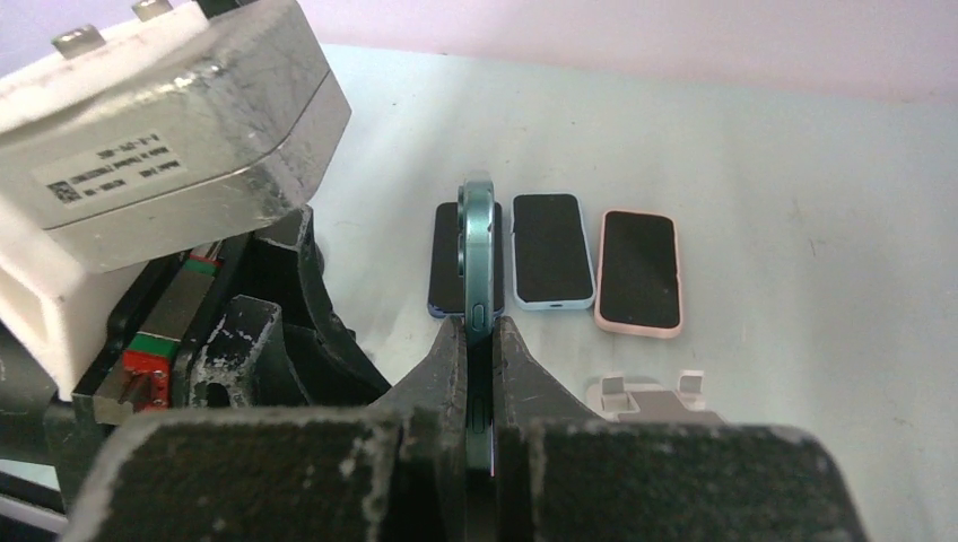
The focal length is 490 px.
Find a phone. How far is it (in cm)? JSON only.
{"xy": [554, 279], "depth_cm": 45.7}
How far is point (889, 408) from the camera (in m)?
0.377
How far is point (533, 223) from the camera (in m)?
0.505
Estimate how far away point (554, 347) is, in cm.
42.3
